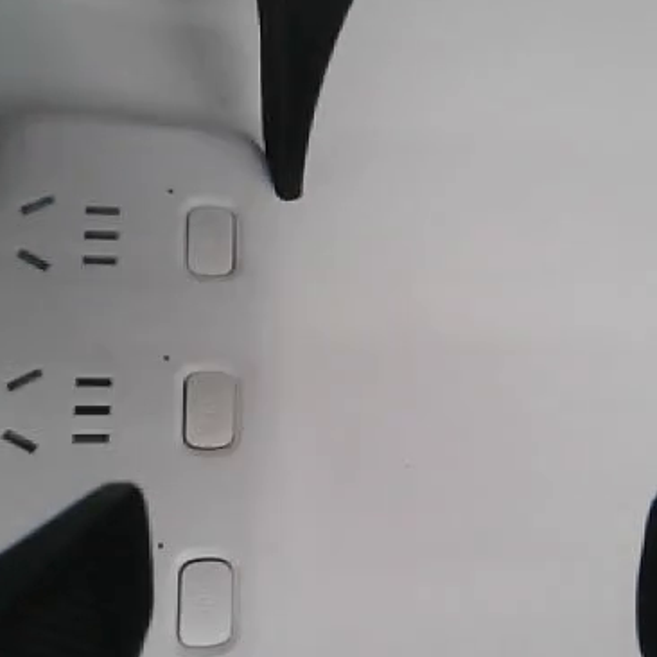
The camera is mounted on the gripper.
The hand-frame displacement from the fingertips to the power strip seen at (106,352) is 6.5 cm left, 0.1 cm up and 9.1 cm forward.
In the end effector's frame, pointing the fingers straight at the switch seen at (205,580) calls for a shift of 4.1 cm left and 4.3 cm down.
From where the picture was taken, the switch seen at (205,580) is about 19.6 cm away.
